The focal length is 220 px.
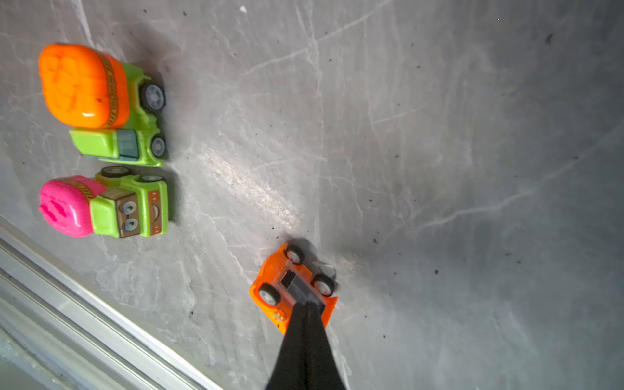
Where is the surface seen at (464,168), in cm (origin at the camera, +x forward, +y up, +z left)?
(9.9, 0.8, -7.2)

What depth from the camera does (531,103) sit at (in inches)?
3.50

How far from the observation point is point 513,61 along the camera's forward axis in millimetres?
87

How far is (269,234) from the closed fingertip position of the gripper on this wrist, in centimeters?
4.4

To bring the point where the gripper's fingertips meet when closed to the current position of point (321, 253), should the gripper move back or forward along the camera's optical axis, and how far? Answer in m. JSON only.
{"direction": "forward", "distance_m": 0.028}

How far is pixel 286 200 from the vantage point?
4.65 inches

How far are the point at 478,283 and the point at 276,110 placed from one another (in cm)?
13.1

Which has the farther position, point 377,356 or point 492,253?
point 377,356

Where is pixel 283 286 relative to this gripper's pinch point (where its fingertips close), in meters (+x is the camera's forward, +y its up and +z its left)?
(0.015, 0.005, 0.010)

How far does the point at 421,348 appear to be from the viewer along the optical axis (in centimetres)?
12.6

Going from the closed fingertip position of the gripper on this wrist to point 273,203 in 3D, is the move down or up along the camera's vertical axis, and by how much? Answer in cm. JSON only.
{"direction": "up", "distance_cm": 4.3}

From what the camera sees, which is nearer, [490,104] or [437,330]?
[490,104]

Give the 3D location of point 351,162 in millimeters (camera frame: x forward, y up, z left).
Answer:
(107, 12, -23)

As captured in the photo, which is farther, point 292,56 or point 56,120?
point 56,120

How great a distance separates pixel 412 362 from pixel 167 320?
0.166m

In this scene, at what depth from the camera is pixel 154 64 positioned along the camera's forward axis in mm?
113

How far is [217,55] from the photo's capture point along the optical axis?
0.106 meters

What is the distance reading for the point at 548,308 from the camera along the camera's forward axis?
0.353 feet

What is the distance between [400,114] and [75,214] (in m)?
0.156

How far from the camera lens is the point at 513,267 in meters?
0.106

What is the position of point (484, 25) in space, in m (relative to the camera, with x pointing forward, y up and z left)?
(0.085, 0.060, -0.070)

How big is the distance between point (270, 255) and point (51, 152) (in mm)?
155

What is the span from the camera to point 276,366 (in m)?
0.063

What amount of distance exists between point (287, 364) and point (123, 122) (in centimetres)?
11.4

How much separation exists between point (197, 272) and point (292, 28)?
141 mm
